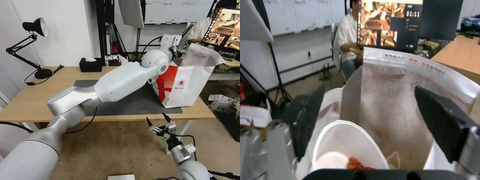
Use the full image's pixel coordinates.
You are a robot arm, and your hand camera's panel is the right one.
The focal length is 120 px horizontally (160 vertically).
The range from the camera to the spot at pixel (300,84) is 2.7 metres.
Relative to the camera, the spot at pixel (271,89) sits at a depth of 2.5 metres.
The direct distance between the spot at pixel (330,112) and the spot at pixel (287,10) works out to 2.5 metres.
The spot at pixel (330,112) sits 0.3 metres from the camera.
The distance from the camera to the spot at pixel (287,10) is 2.2 metres.
